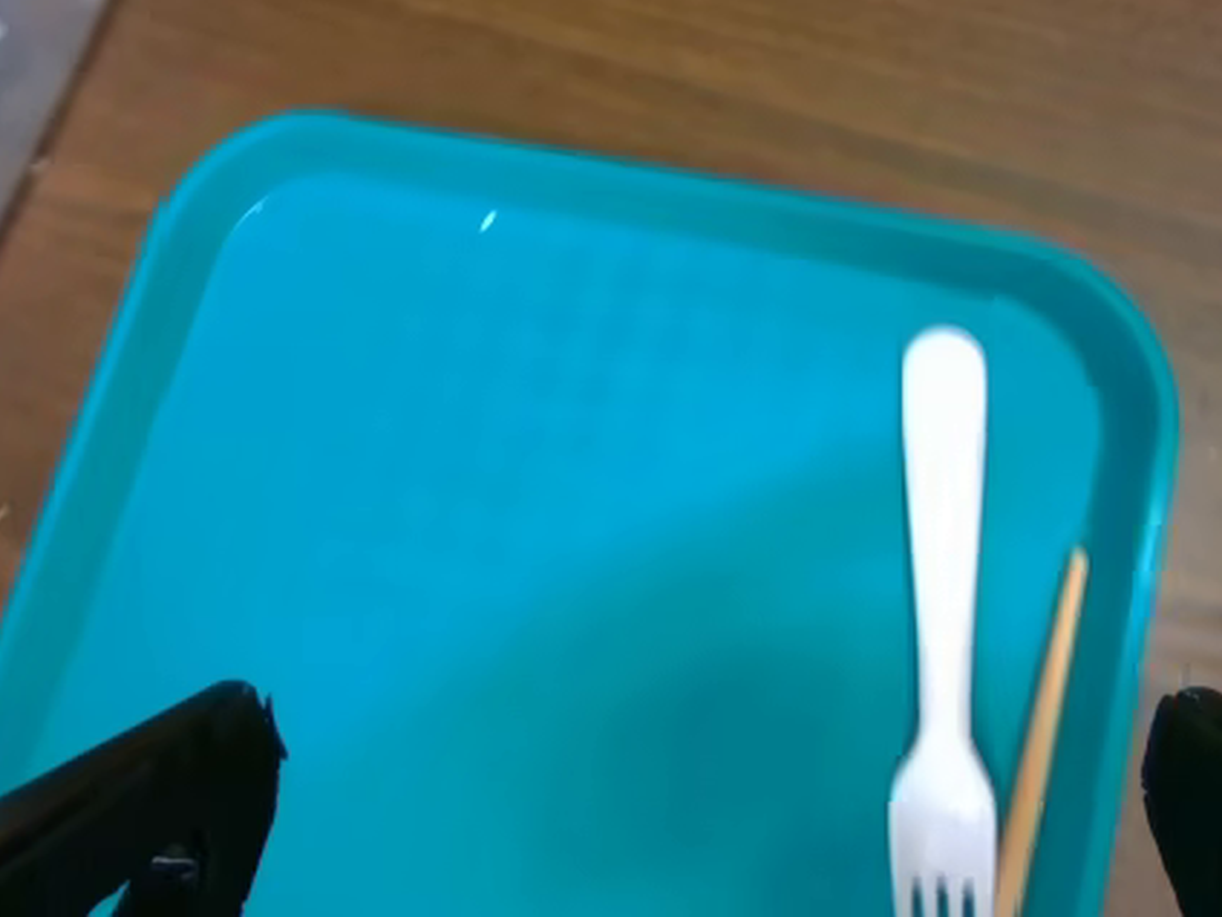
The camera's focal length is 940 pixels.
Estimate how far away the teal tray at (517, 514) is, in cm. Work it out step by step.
True size ≈ 30.7 cm
Opposite edges: (55, 475), (1141, 656)
Size in pixels = √((1141 - 55)² + (656 - 475)²) = 1101 px
Depth = focal length × true size / size in pixels = 940 × 30.7 / 1101 = 26.2 cm
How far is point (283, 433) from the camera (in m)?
0.284
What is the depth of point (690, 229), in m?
0.273
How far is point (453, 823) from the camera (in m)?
0.250
